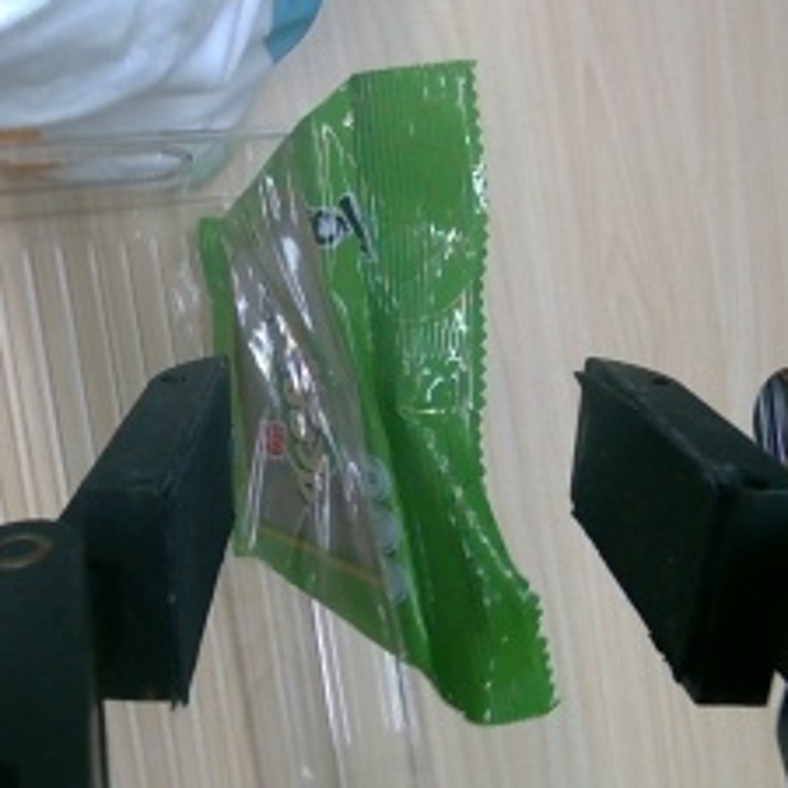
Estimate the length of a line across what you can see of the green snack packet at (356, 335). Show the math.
Real span ≈ 10.2 cm
Opposite edges: (326, 100), (398, 652)
Span in pixels = √((398 - 326)² + (652 - 100)²) = 557 px
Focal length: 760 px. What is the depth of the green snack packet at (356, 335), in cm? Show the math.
Distance from the camera = focal length · real span / span in pixels = 760 · 10.2 / 557 = 13.9 cm
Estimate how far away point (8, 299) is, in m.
0.246
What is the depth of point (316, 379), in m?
0.151
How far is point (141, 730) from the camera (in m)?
0.257
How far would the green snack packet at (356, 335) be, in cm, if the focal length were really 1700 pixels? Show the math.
Distance from the camera = focal length · real span / span in pixels = 1700 · 10.2 / 557 = 31.1 cm
